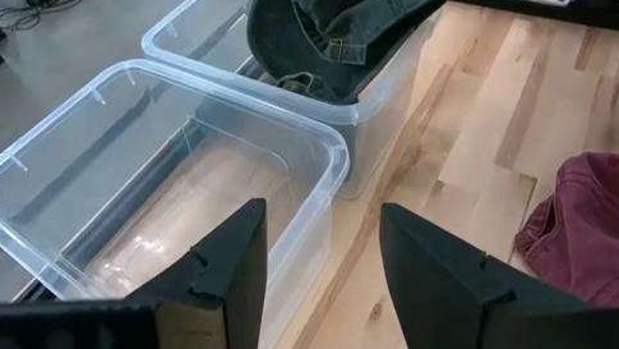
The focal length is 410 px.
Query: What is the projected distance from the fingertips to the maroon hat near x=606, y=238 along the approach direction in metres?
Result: 0.18 meters.
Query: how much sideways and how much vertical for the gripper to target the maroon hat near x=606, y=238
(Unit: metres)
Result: Right 0.24 meters; down 0.12 meters.
